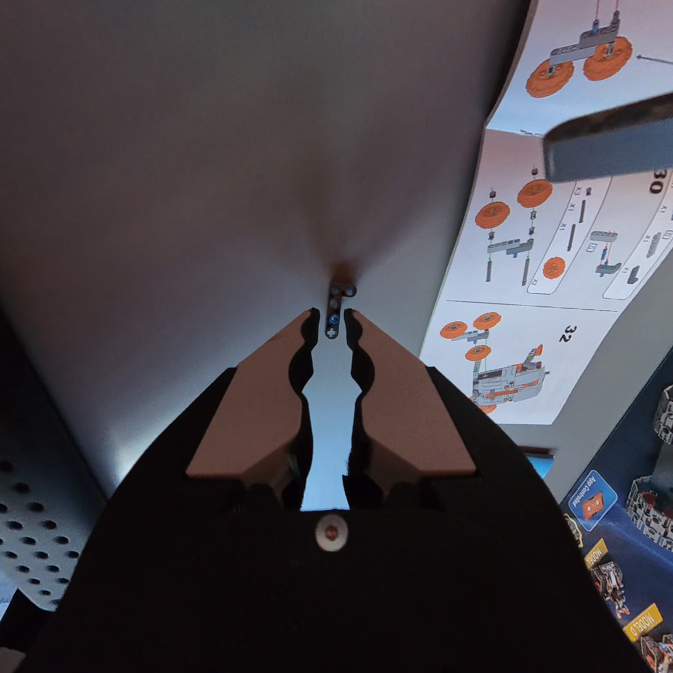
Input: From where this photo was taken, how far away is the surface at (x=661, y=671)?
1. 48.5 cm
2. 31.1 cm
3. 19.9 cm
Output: 3
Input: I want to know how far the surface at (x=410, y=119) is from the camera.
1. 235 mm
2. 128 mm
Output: 2
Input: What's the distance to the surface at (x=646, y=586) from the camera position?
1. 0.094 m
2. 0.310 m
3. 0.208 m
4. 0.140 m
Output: 3
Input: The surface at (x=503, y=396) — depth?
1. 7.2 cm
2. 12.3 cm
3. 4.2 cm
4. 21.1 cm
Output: 4
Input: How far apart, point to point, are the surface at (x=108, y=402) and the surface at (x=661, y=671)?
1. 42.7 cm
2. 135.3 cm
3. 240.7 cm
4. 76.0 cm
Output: 1
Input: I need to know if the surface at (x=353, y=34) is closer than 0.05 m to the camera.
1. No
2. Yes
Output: 1
